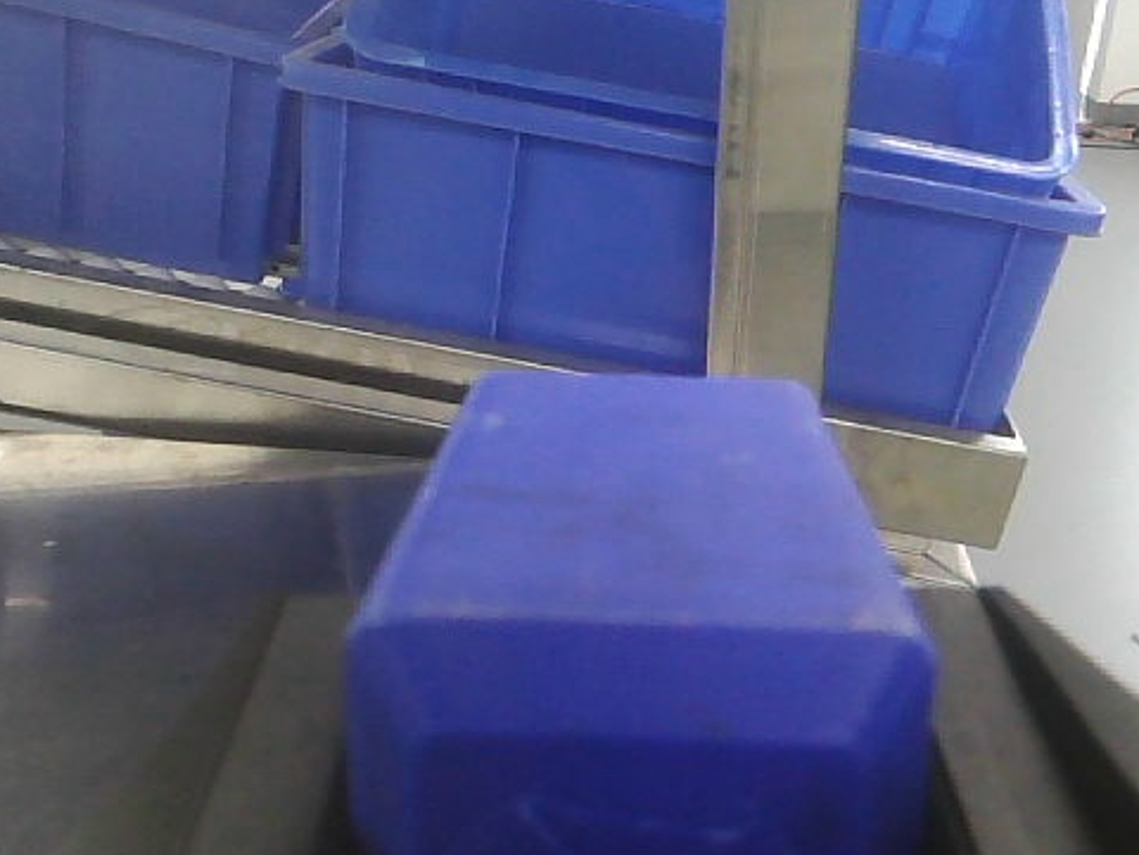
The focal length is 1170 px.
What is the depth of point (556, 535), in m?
0.09
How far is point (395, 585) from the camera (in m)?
0.08
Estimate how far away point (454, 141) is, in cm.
68.5
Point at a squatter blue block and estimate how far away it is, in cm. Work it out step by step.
Position in the image: (639, 644)
Opposite edges: (350, 666), (933, 666)
Span in pixels = 933 - 350 = 583 px
Real span ≈ 3.9 cm
Depth = focal length · real span / span in pixels = 1170 · 3.9 / 583 = 7.8 cm
